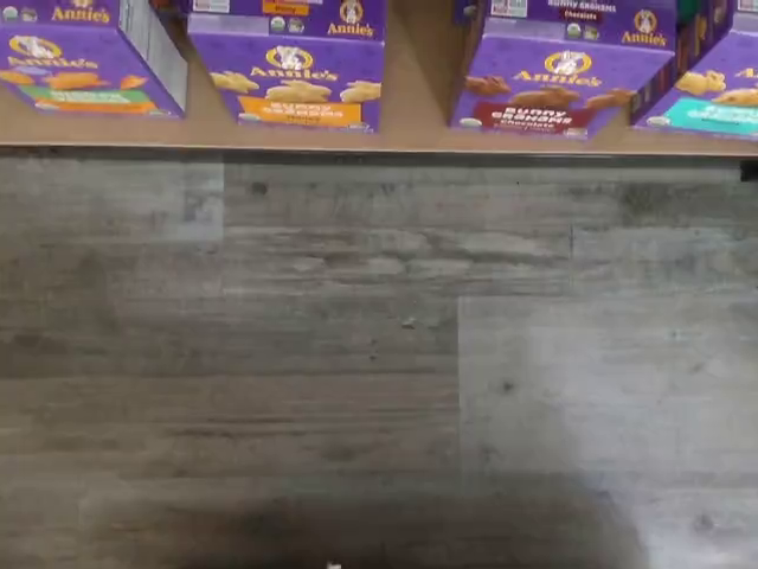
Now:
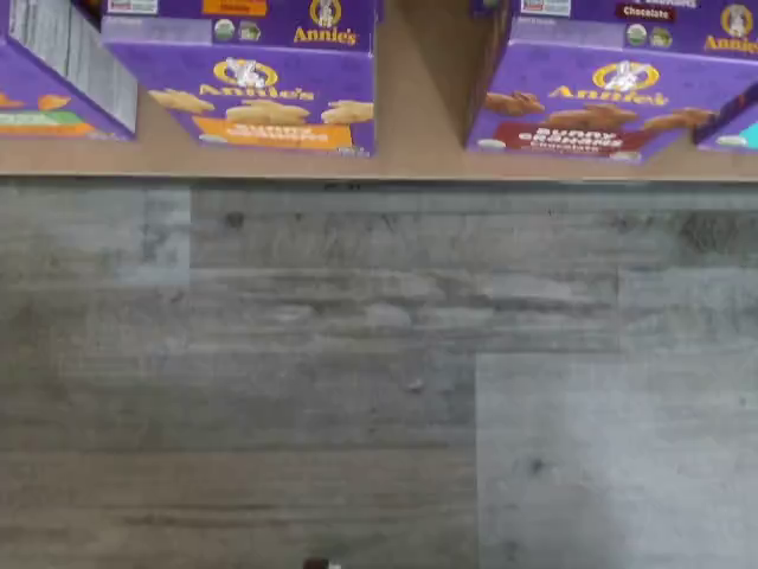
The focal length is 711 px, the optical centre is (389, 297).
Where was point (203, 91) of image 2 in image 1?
[253, 73]
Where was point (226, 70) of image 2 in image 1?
[275, 55]
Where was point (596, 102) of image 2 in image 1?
[548, 84]
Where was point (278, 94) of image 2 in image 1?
[311, 75]
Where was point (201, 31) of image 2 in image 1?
[262, 25]
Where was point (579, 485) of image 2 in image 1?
[542, 402]
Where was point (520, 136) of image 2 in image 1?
[493, 115]
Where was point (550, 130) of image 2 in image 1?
[515, 109]
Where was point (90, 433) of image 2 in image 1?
[141, 361]
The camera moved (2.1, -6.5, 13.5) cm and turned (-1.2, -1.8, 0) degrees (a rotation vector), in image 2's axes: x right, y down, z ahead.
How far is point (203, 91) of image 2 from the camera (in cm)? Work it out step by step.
In image 1: (253, 73)
Lens distortion: small
Without the rotation = (253, 73) rotated by (1.2, 1.8, 0) degrees = (275, 58)
Disparity in x = 275 - 203 = 72 px
Pixels from centre = 275 - 389 = -114 px
Depth = (focal length * move right - pixels from centre * move ahead) / disparity = (711 * 2.1 - (-114) * 13.5) / 72 = (1493.1 - (-1539)) / 72 = 3032.1 / 72 = 42.1 cm
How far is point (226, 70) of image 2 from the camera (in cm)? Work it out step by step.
In image 1: (275, 55)
Lens distortion: small
Without the rotation = (275, 55) rotated by (1.2, 1.8, 0) degrees = (297, 39)
Disparity in x = 297 - 226 = 71 px
Pixels from centre = 297 - 389 = -92 px
Depth = (focal length * move right - pixels from centre * move ahead) / disparity = (711 * 2.1 - (-92) * 13.5) / 71 = (1493.1 - (-1242)) / 71 = 2735.1 / 71 = 38.5 cm
